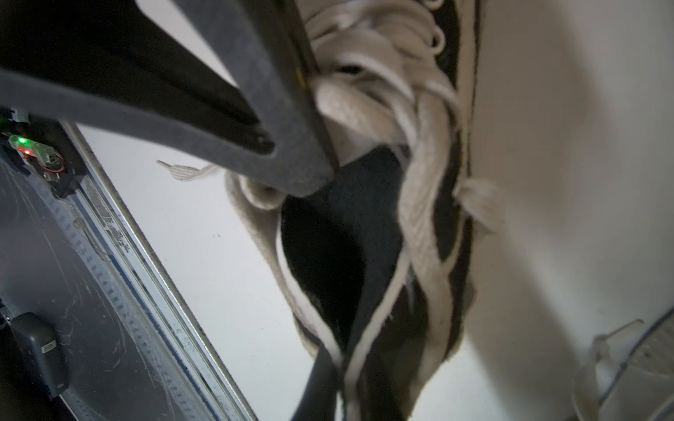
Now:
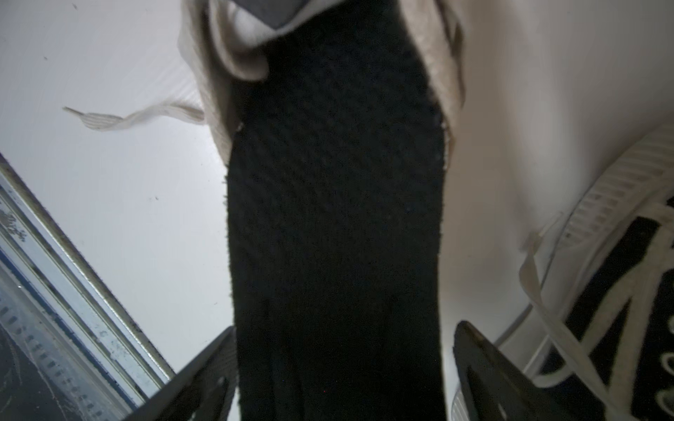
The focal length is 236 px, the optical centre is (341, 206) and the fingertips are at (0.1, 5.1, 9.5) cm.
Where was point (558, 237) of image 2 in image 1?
[633, 349]
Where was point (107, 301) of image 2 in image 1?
[181, 307]
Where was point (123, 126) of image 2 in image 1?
[199, 177]
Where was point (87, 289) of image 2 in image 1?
[168, 295]
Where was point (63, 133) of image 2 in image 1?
[155, 177]
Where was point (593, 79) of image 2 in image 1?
out of view
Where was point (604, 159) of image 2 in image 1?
out of view
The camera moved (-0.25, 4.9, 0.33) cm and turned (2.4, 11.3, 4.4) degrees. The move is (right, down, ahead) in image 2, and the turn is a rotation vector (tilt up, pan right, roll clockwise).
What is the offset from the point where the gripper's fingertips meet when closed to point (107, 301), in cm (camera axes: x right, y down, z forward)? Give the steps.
In image 1: (181, 307)
Lens distortion: small
Corrected for the turn = (181, 307) rotated by (-2.4, -11.3, -4.4) degrees = (108, 355)
Disparity in y = 355 - 301 = 54 px
Pixels from centre = 355 - 206 = 149 px
Depth = (focal length * move down - pixels from centre * move ahead) / disparity = (236 * 4.9 - 149 * 0.33) / 54 = (1156.4 - 49.17) / 54 = 1107.23 / 54 = 20.5 cm
Right of the camera ≈ -20.4 cm
Down from the camera ≈ 7.7 cm
From the fingertips = (right, down, depth) - fingertips = (-20.4, 7.7, 20.5) - (0.1, 5.1, 9.5) = (-20.5, 2.6, 11.0) cm
Would the fingertips close on that exact spot? no
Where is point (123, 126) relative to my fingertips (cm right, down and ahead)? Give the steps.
In image 1: (199, 177)
Lens distortion: small
Corrected for the turn = (199, 177) rotated by (-2.4, -11.3, -4.4) degrees = (125, 198)
Disparity in y = 198 - 126 = 72 px
Pixels from centre = 198 - 206 = -8 px
Depth = (focal length * move down - pixels from centre * move ahead) / disparity = (236 * 4.9 - (-8) * 0.33) / 72 = (1156.4 - (-2.64)) / 72 = 1159.04 / 72 = 16.1 cm
Right of the camera ≈ -14.9 cm
Down from the camera ≈ -5.1 cm
From the fingertips = (right, down, depth) - fingertips = (-14.9, -5.1, 16.1) - (0.1, 5.1, 9.5) = (-15.0, -10.2, 6.6) cm
Would the fingertips close on that exact spot? no
